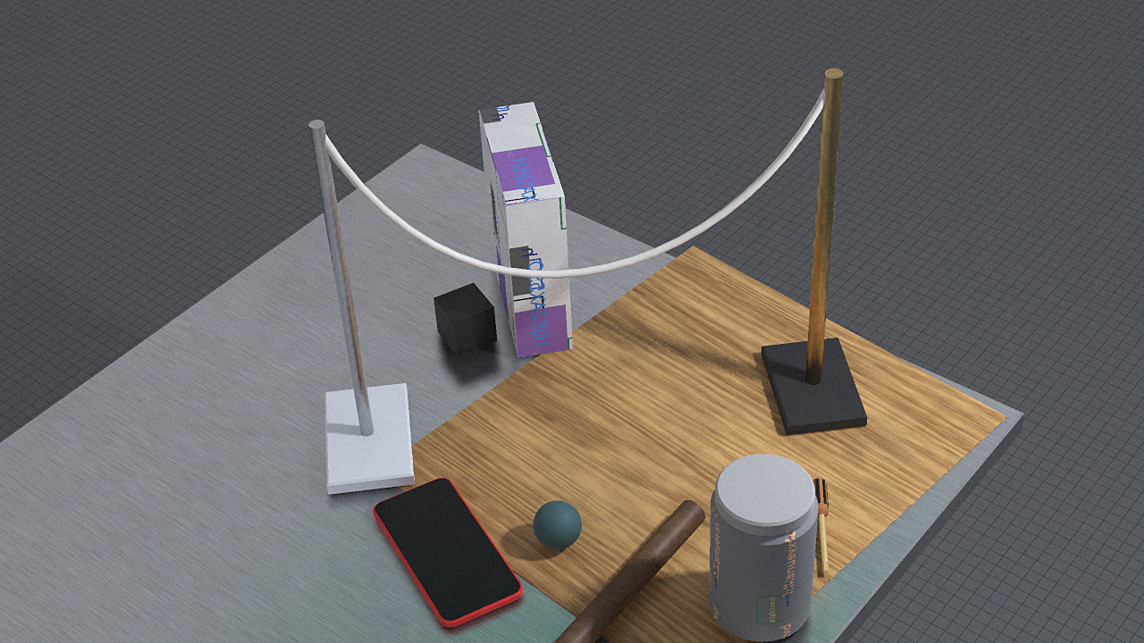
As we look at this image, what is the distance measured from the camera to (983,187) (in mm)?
3016

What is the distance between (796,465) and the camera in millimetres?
1400

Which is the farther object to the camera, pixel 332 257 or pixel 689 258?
pixel 689 258

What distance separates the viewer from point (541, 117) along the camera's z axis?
10.604ft

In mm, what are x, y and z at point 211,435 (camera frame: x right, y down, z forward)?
(-344, 109, 1664)

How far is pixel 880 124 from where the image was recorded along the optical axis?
317.0cm

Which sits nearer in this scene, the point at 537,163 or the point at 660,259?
the point at 537,163

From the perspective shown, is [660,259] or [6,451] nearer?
[6,451]

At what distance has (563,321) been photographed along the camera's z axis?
170.7 centimetres

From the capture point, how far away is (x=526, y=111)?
1.715 m

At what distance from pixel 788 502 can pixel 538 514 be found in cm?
25.0

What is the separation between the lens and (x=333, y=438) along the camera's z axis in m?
1.631

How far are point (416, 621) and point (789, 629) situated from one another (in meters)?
0.315

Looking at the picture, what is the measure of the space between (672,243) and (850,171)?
1.600 metres

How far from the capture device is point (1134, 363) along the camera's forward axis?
266.5 cm

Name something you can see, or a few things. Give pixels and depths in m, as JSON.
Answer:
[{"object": "jar", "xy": [762, 547], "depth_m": 1.366}, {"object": "screwdriver", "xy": [822, 514], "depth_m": 1.541}]

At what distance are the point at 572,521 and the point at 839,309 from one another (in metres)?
1.360

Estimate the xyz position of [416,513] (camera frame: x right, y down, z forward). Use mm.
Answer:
(-140, 172, 1564)
